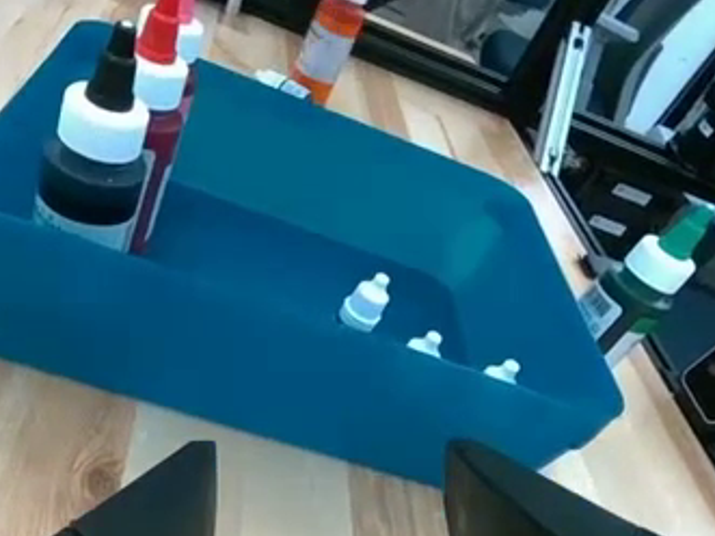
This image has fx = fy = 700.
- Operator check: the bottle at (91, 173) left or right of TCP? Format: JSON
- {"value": "left"}
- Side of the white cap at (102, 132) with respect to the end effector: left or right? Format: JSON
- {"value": "left"}
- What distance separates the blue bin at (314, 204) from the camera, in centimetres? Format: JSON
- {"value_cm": 40.5}
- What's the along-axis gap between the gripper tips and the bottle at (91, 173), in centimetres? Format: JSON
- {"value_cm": 13.3}
